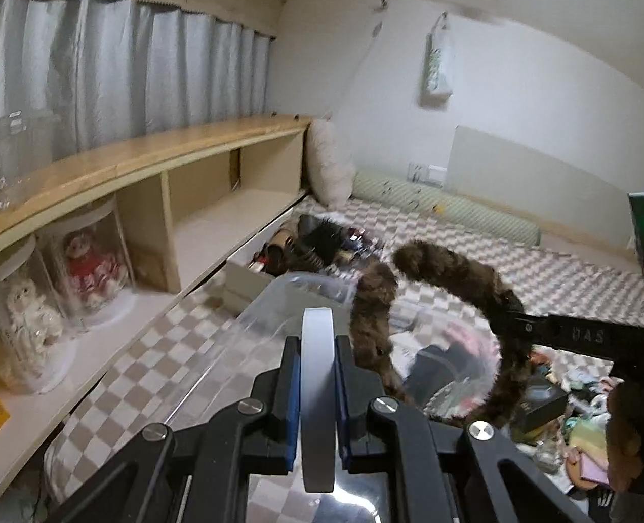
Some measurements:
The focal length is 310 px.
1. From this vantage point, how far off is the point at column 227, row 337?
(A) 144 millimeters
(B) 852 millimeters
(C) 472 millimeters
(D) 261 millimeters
(D) 261 millimeters
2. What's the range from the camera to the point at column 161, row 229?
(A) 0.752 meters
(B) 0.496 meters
(B) 0.496 meters
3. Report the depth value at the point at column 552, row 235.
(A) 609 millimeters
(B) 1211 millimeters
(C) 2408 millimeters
(B) 1211 millimeters
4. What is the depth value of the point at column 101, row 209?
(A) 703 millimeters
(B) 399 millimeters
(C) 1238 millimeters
(B) 399 millimeters
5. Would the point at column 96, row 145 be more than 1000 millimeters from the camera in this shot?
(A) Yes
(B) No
(B) No
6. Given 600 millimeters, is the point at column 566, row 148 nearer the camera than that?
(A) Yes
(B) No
(B) No
